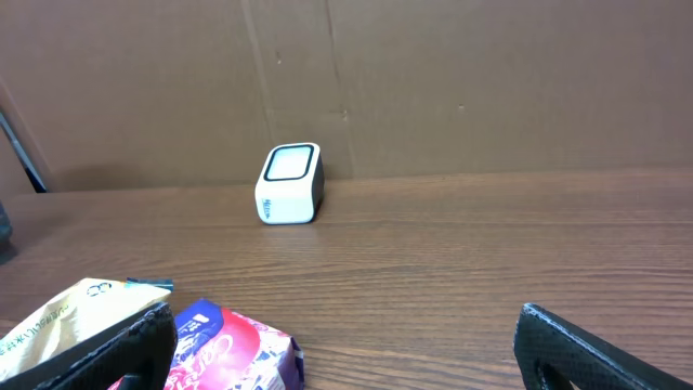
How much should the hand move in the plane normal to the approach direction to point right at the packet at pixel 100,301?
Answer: 23.7 centimetres left and 16.4 centimetres down
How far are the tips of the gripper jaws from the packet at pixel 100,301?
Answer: about 34.5 centimetres
